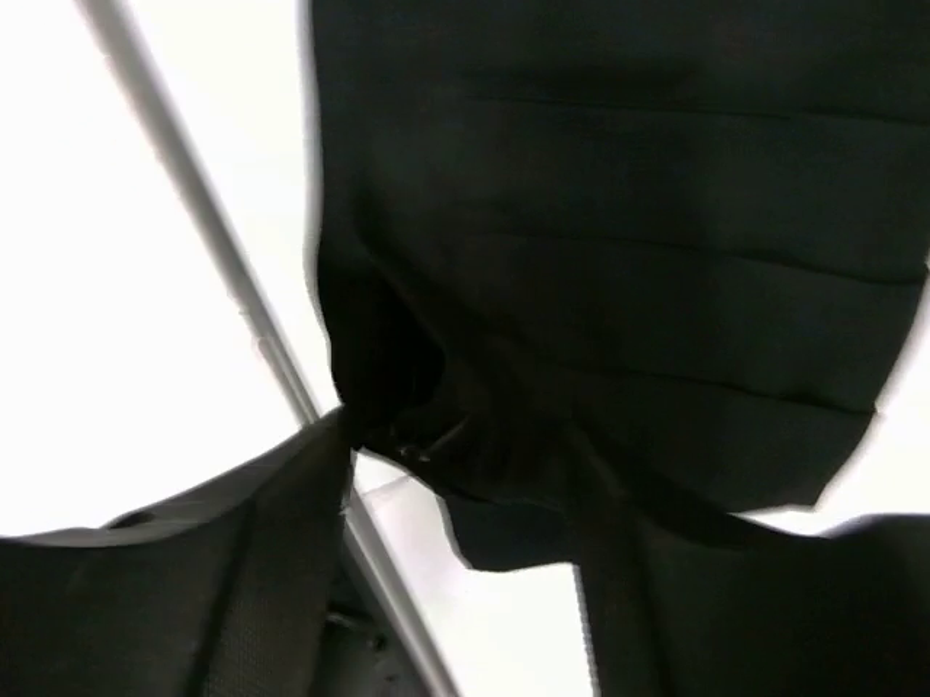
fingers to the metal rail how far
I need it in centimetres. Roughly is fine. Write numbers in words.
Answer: nineteen centimetres
